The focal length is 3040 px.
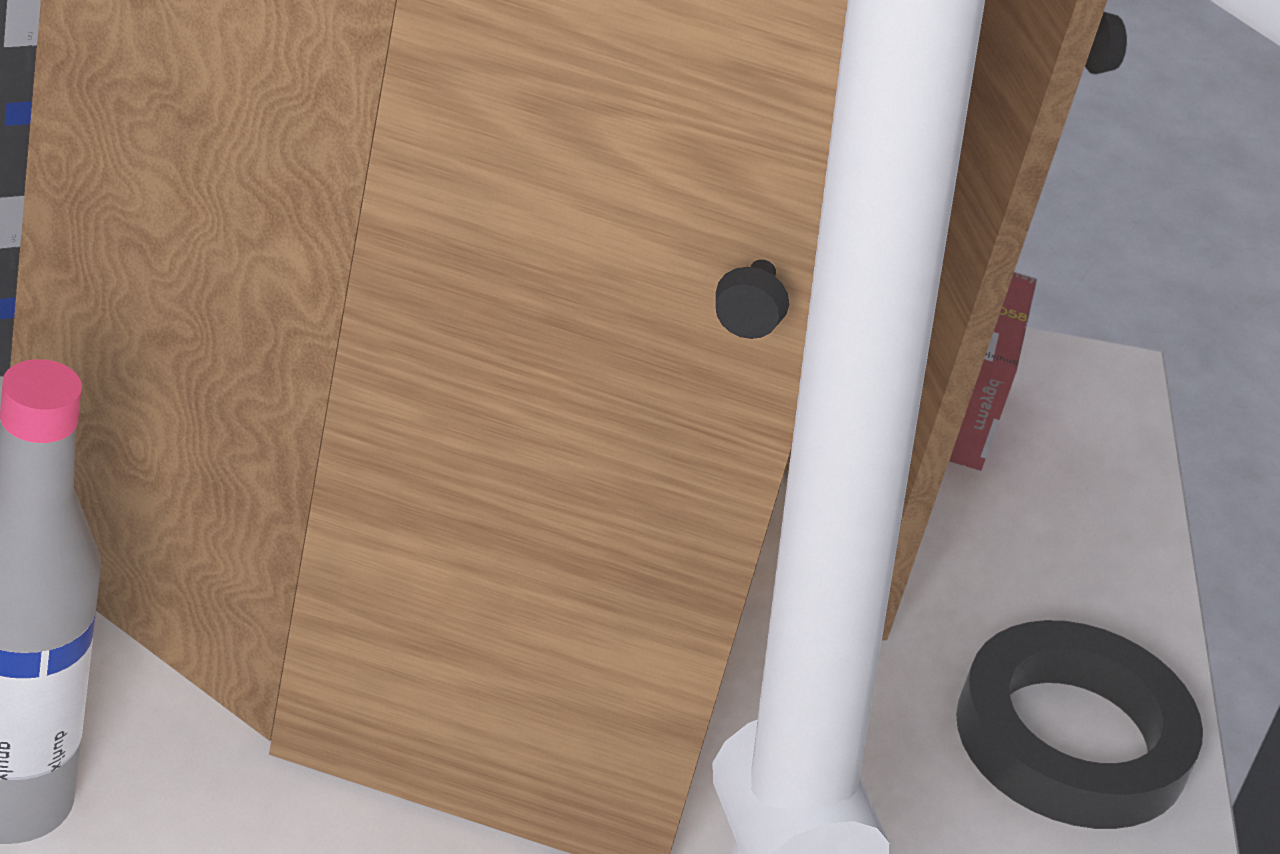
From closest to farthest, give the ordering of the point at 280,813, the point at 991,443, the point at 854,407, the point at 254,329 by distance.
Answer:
1. the point at 854,407
2. the point at 254,329
3. the point at 280,813
4. the point at 991,443

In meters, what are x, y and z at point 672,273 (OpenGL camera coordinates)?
(0.012, 0.058, -1.150)

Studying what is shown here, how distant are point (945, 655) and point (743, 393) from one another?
36.7 centimetres

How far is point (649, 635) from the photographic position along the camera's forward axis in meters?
1.262

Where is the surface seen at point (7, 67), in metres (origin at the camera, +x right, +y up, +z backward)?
(-0.291, 0.165, -1.401)

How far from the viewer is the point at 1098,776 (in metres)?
1.423

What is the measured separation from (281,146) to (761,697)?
0.295 meters

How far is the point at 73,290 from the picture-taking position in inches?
51.87

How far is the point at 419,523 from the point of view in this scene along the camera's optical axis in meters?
1.256

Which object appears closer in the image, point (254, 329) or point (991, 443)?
point (254, 329)

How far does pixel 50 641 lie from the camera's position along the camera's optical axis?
48.17 inches

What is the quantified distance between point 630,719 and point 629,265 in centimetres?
23.2

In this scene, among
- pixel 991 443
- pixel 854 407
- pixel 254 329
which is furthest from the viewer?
pixel 991 443

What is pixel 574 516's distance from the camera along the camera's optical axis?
1233 mm

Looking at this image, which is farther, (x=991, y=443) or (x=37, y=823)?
(x=991, y=443)

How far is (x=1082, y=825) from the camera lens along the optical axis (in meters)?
1.429

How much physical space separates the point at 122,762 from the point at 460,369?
0.271m

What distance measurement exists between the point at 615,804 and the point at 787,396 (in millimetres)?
243

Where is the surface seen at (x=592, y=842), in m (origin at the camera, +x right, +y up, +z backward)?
(-0.021, -0.183, -1.342)

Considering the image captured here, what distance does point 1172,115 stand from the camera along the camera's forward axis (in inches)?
125.13

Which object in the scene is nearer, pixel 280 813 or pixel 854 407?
pixel 854 407

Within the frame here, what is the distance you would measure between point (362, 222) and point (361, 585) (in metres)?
0.185

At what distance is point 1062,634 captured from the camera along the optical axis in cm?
149.4
